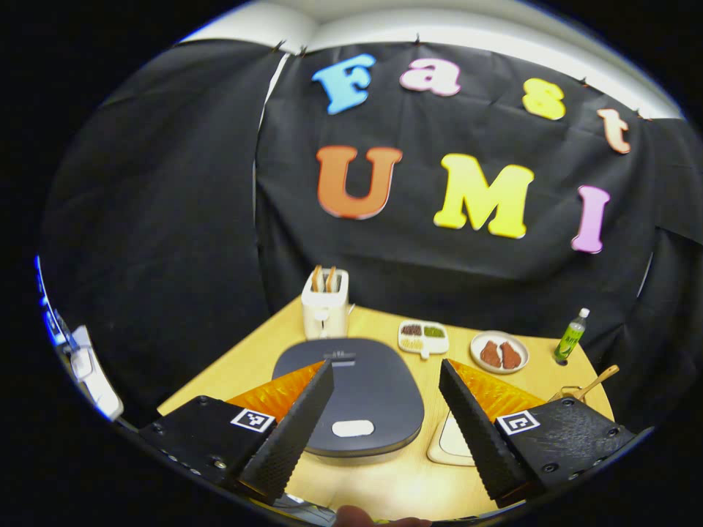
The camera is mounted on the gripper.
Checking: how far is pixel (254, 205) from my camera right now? 87.1 centimetres
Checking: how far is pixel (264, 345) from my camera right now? 55.0 centimetres
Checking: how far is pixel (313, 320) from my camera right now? 55.5 centimetres
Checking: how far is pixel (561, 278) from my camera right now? 57.9 centimetres
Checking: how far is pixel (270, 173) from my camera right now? 81.9 centimetres
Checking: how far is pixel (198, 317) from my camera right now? 74.0 centimetres
